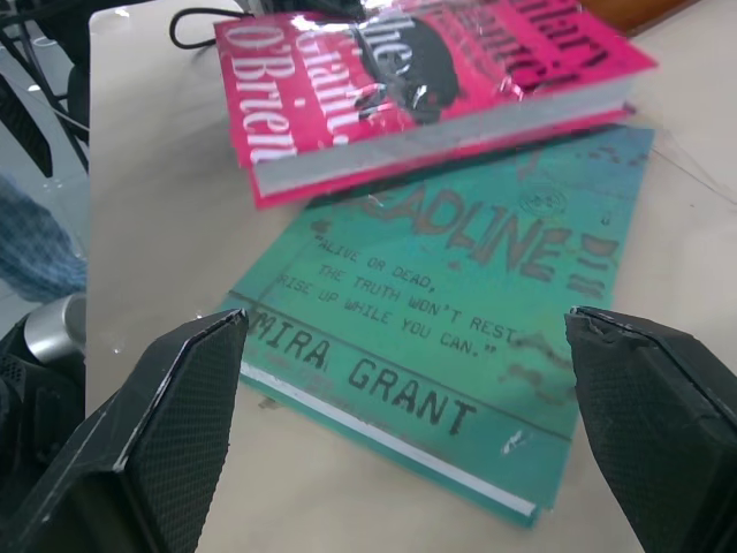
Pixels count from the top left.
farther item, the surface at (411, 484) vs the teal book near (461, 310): teal book near (461, 310)
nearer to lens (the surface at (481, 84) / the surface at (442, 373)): surface at (442, 373)
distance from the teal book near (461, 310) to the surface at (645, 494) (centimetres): 13.3
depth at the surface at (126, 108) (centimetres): 40.5
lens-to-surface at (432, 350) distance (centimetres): 19.0
